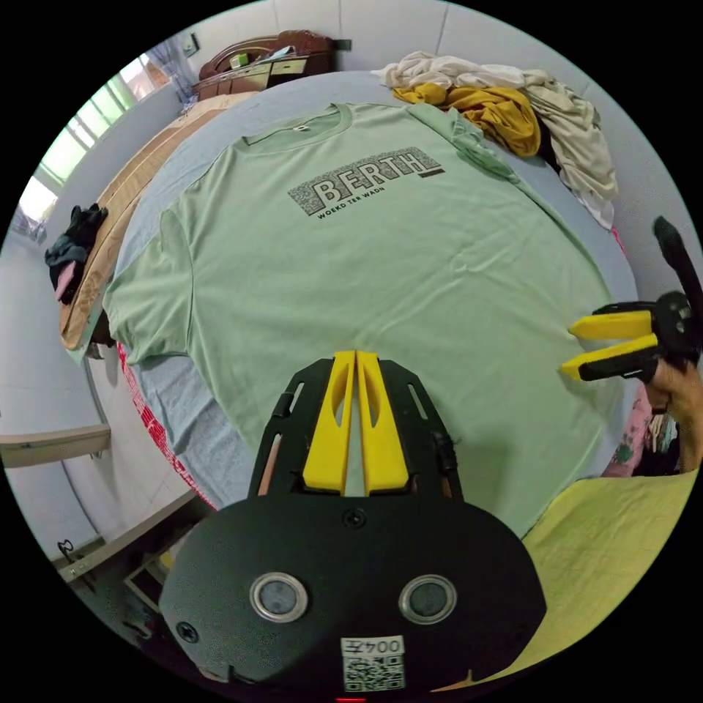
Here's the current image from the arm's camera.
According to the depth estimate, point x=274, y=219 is 7.4 in from the camera.
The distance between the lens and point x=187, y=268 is 7.0 in.
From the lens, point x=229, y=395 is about 6.7 in away.
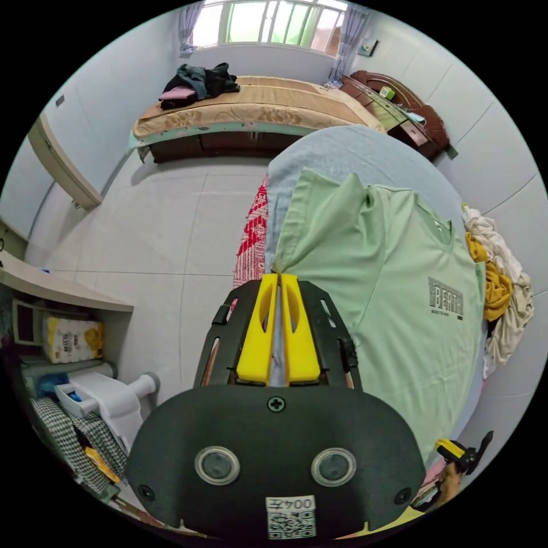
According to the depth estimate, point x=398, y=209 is 9.5 in from the camera.
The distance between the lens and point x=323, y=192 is 8.4 in.
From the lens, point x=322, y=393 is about 1.9 in away.
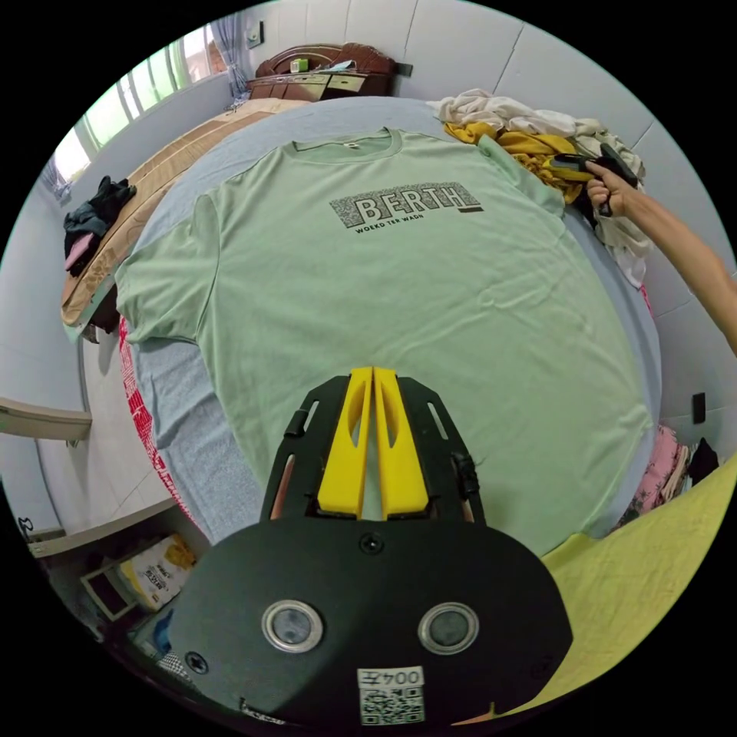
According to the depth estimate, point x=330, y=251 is 7.7 in from the camera.
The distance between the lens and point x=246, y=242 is 7.4 in.
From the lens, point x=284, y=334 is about 6.9 in away.
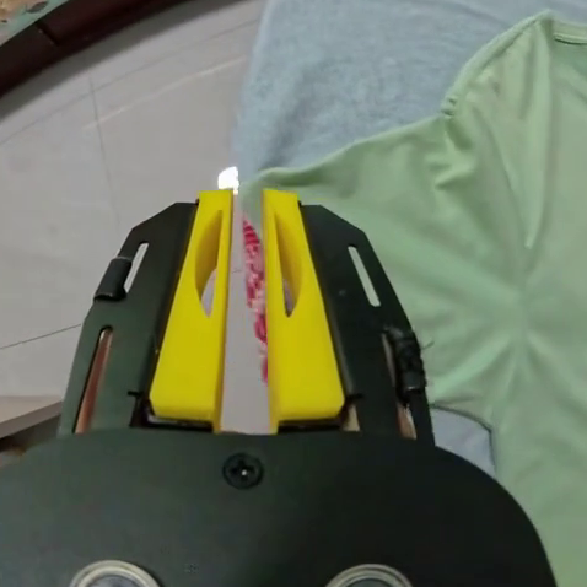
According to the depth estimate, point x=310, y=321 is 3.3 in from the camera.
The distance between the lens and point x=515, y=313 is 8.9 in.
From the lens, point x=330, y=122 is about 9.4 in away.
